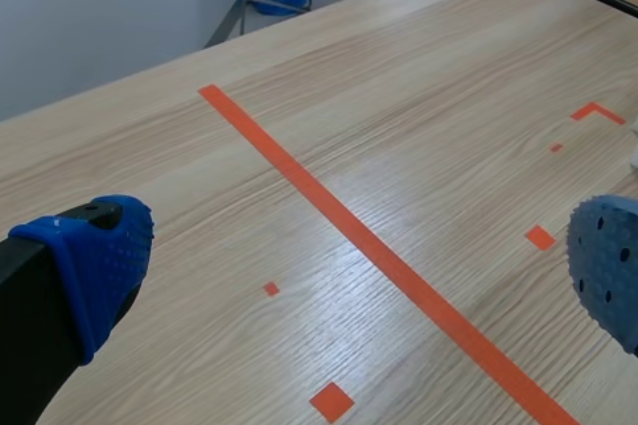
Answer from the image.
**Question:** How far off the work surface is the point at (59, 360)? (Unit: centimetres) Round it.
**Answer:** 23 centimeters

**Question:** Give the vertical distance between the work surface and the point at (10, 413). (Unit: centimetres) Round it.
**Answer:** 24 centimeters

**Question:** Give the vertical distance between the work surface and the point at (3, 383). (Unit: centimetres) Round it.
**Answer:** 24 centimeters

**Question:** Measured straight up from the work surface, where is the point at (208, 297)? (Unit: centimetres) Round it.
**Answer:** 0 centimeters

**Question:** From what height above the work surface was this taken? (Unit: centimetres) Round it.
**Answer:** 32 centimeters

